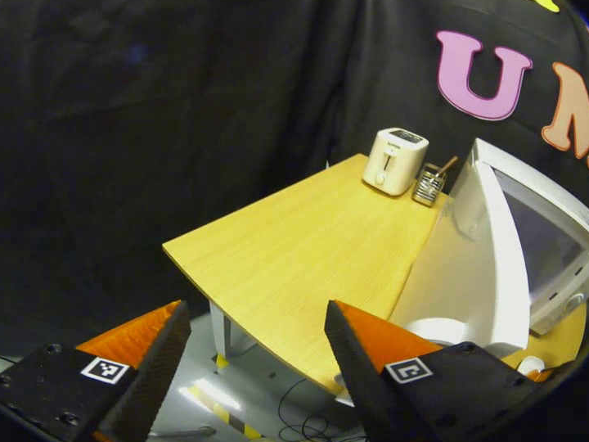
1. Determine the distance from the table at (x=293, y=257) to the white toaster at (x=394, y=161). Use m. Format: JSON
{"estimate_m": 0.404}
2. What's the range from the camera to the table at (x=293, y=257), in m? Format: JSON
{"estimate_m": 0.412}
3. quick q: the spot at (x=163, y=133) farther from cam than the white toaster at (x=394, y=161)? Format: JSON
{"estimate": false}
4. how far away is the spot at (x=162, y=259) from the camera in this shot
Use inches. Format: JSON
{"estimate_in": 23.3}
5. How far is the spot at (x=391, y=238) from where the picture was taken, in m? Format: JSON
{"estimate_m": 0.517}
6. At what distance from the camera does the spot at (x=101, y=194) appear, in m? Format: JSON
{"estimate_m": 0.381}
